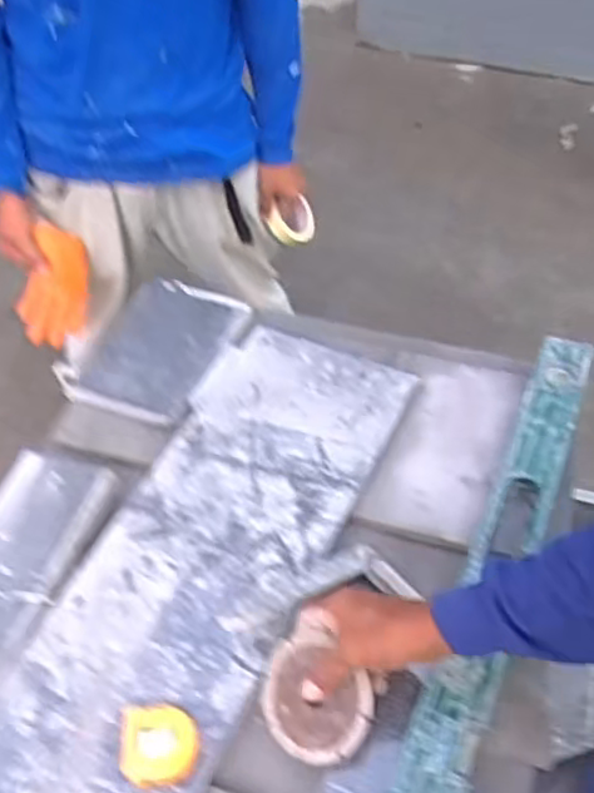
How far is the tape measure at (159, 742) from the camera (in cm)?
66.5
